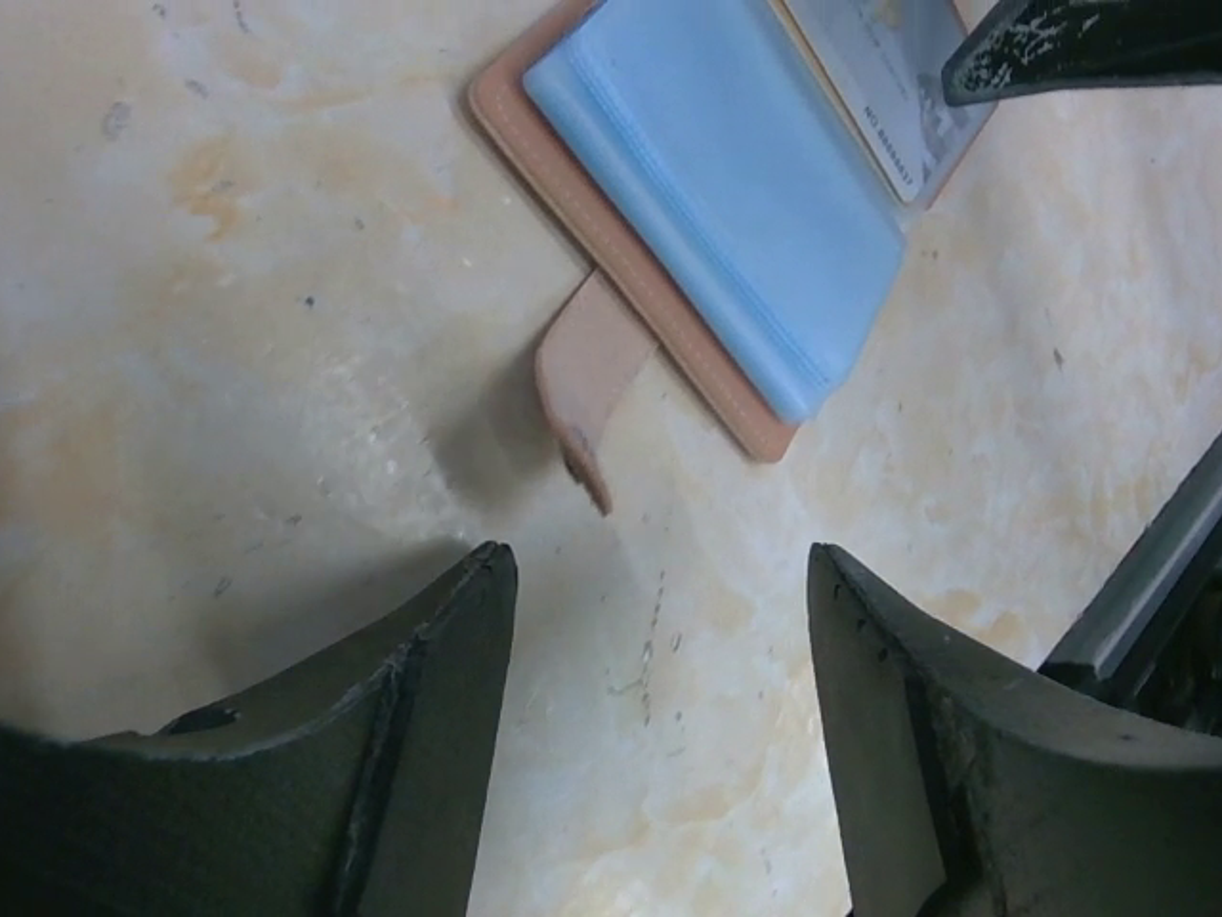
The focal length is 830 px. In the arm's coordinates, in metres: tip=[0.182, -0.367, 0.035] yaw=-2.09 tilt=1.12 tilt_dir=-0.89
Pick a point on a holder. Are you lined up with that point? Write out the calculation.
Holder: pixel (724, 191)
Spot straight below the gripper: (588, 565)
Offset right in the image ≈ 0.022 m
Offset up in the image ≈ 0.080 m
Image right, in the arm's axes = (cos(yaw), sin(yaw)) = (cos(-2.09), sin(-2.09)) = (-0.496, -0.868)
Image up, in the arm's axes = (-sin(yaw), cos(yaw)) = (0.868, -0.496)
Move = offset right × image right + offset up × image up = 0.022 × (-0.496, -0.868) + 0.080 × (0.868, -0.496) = (0.059, -0.059) m
New position = tip + move = (0.182, -0.367) + (0.059, -0.059) = (0.241, -0.426) m
Distance to move = √(0.059² + (-0.059)²) = 0.083 m
Lined up (within 0.02 m)? 0.083 ≥ 0.02, so no
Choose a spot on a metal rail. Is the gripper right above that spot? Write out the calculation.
Metal rail: pixel (1215, 480)
Spot straight below the gripper: (588, 565)
Offset right in the image ≈ 0.327 m
Offset up in the image ≈ 0.037 m
Image right, in the arm's axes = (cos(yaw), sin(yaw)) = (cos(-2.09), sin(-2.09)) = (-0.496, -0.868)
Image up, in the arm's axes = (-sin(yaw), cos(yaw)) = (0.868, -0.496)
Move = offset right × image right + offset up × image up = 0.327 × (-0.496, -0.868) + 0.037 × (0.868, -0.496) = (-0.130, -0.302) m
New position = tip + move = (0.182, -0.367) + (-0.130, -0.302) = (0.052, -0.669) m
Distance to move = √((-0.130)² + (-0.302)²) = 0.329 m
Lined up (within 0.02 m)? 0.329 ≥ 0.02, so no
